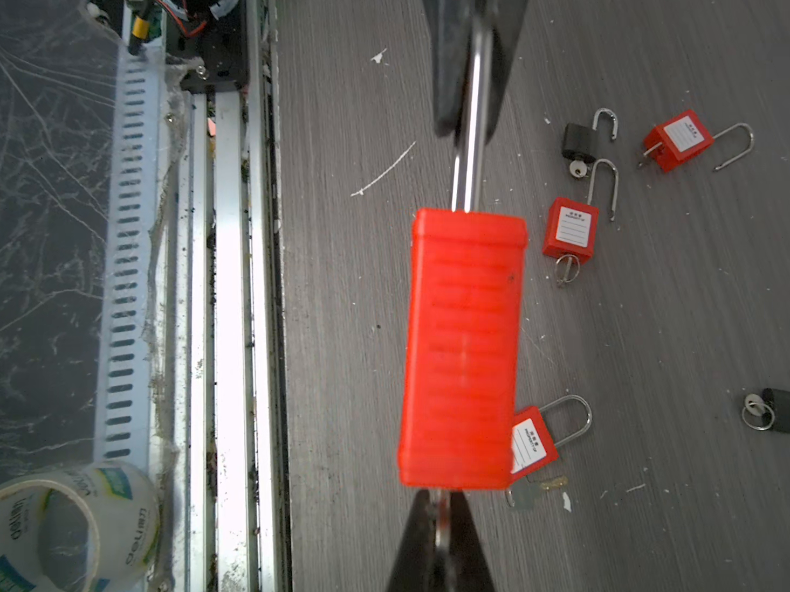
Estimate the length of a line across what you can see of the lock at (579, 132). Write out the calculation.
True span ≈ 3.6 cm
Edges: (567, 123), (598, 148)
Span in the image = √((598 − 567)² + (148 − 123)²) = 40 px
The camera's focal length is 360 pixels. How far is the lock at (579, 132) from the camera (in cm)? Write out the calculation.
Distance from the camera = focal length × true span / span in the image = 360 × 3.6 / 40 = 32.4 cm
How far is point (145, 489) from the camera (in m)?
0.257
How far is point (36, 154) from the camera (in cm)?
31.8
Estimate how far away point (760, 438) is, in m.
0.301
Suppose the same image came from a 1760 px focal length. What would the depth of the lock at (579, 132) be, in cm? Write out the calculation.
Distance from the camera = focal length × true span / span in the image = 1760 × 3.6 / 40 = 158.4 cm
